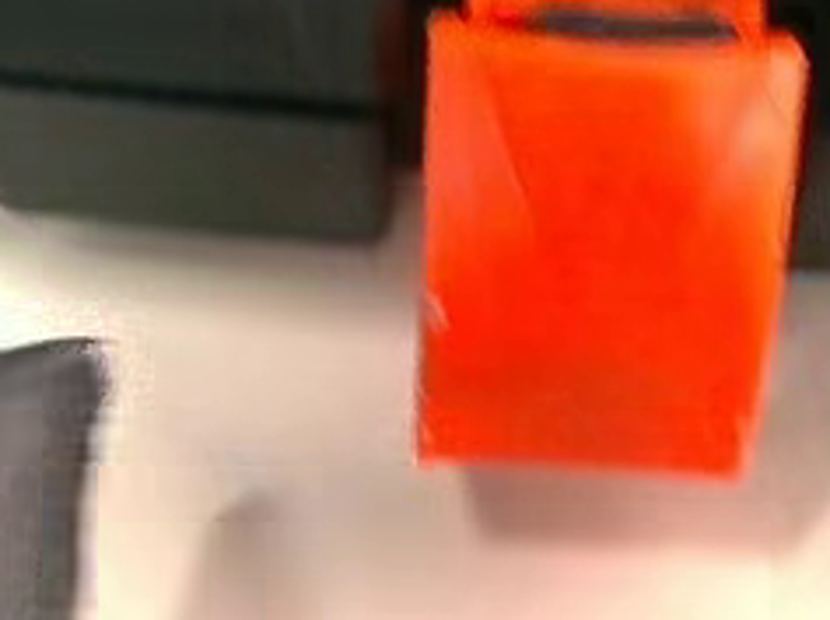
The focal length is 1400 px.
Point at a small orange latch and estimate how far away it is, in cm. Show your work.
Position in the image: (607, 232)
Opposite edges: (423, 212), (797, 227)
Size in the image = sqrt((797 - 423)**2 + (227 - 212)**2) = 374 px
True size ~ 2.6 cm
Depth = focal length * true size / size in the image = 1400 * 2.6 / 374 = 9.7 cm
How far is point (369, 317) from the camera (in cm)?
13.0
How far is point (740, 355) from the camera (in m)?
0.10
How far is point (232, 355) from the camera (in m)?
0.13
